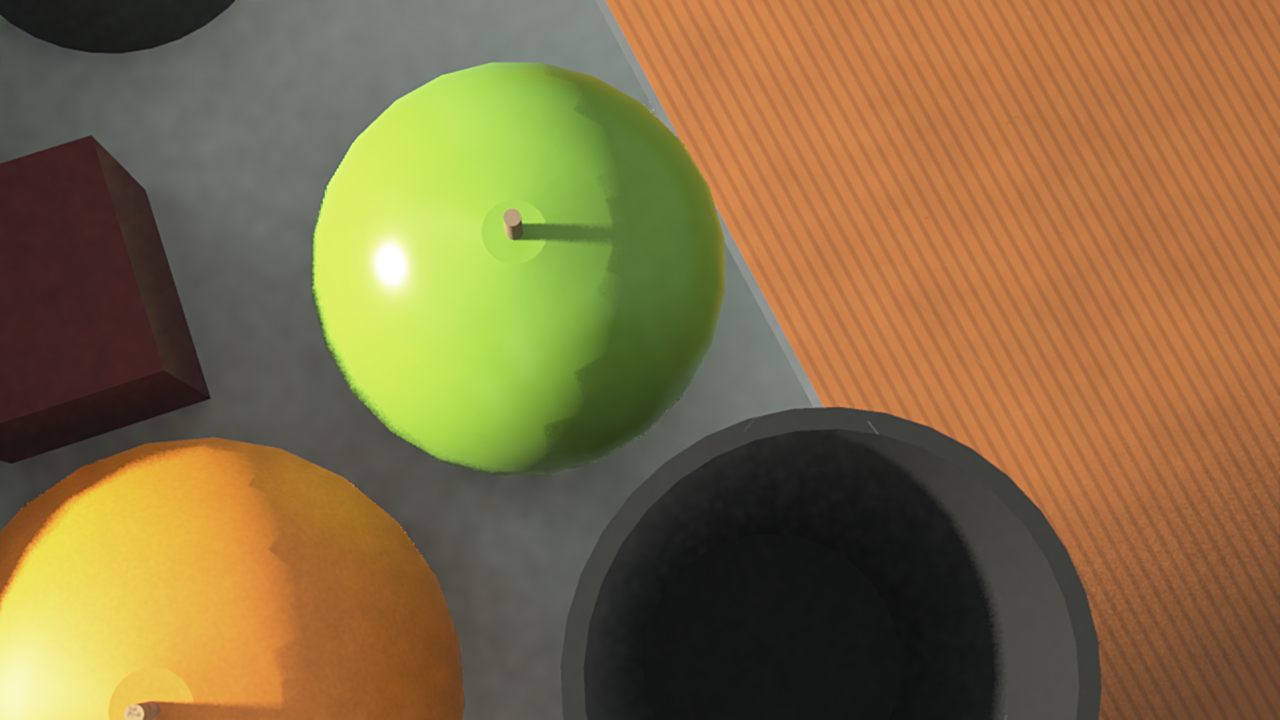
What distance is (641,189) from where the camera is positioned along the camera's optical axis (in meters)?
0.28

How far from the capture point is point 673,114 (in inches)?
47.91

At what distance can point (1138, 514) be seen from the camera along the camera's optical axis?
1.19 m

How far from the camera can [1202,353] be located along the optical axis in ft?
3.97

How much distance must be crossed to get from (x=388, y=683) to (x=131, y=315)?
7.3cm

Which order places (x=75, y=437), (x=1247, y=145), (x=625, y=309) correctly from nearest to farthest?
(x=625, y=309) < (x=75, y=437) < (x=1247, y=145)

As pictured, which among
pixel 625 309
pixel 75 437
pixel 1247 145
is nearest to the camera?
pixel 625 309

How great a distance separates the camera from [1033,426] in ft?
3.93

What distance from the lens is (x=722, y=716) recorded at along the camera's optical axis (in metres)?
0.32

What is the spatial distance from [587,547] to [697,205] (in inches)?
2.76

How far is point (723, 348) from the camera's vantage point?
0.34 meters

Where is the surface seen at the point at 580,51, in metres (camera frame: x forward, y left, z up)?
(0.341, 0.011, 0.055)

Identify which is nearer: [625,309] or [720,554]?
[625,309]

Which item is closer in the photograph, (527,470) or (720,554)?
(527,470)

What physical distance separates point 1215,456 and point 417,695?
3.313ft

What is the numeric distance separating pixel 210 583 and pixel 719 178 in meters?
0.97

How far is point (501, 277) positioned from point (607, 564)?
48mm

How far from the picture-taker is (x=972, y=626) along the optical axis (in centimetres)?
28.9

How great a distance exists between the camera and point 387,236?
0.914ft

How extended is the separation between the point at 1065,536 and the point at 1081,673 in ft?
3.16

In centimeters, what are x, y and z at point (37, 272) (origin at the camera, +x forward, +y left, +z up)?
(29.3, 9.3, 1.3)

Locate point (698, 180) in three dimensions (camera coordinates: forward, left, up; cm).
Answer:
(29.4, -0.9, 2.8)

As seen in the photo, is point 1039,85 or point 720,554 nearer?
point 720,554
